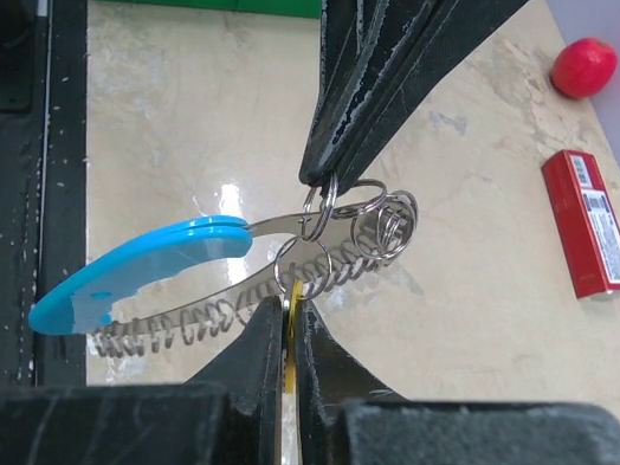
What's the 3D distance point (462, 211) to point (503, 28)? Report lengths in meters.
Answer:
Best guess: 0.349 meters.
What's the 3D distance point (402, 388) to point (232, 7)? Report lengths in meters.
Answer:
Best guess: 0.493 meters.
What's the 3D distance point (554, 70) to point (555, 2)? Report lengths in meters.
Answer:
Best guess: 0.164 meters.
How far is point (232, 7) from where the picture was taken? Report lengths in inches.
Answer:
Approximately 23.1 inches.
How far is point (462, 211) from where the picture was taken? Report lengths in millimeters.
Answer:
I'd estimate 568 millimeters.
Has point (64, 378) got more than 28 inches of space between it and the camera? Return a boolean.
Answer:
False
